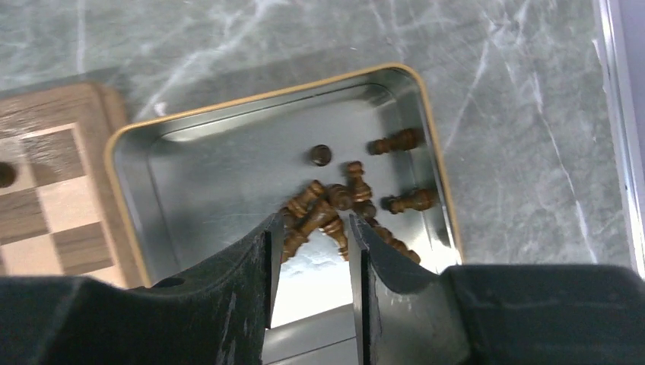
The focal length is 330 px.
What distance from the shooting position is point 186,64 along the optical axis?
9.08 inches

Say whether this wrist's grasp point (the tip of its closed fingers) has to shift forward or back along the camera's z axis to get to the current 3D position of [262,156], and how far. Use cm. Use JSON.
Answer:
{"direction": "forward", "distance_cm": 8.8}

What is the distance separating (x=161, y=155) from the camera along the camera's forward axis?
0.752 feet

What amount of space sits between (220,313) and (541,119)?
28.2 centimetres

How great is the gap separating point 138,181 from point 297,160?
104 millimetres

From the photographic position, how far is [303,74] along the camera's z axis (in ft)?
0.785

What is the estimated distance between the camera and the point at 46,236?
0.204m

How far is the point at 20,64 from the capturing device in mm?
220

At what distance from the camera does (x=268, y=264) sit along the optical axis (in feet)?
0.404

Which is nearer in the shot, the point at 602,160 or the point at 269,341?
the point at 269,341

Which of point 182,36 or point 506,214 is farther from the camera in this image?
point 506,214

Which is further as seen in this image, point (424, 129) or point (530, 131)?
point (530, 131)

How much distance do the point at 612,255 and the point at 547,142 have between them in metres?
0.114

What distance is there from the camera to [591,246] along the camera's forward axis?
0.891 ft

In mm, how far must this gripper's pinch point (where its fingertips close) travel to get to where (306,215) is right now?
83

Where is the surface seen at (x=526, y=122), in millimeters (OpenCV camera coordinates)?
(157, -47, 259)

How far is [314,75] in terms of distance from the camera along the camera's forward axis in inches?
9.46

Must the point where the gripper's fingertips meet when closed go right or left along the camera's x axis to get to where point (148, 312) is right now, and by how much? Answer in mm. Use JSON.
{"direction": "left", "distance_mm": 19}

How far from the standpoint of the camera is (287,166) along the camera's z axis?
0.786 feet

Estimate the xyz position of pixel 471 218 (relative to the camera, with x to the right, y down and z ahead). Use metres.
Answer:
(0.112, 0.030, 0.259)

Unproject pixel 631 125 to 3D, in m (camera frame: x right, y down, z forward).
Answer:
(0.253, -0.046, 0.273)

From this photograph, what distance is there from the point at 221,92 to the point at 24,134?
0.395 ft

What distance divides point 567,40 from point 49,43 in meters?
0.379

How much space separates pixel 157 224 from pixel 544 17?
325 millimetres

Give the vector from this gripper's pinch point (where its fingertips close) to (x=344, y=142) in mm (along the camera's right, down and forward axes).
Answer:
(18, -47, 93)
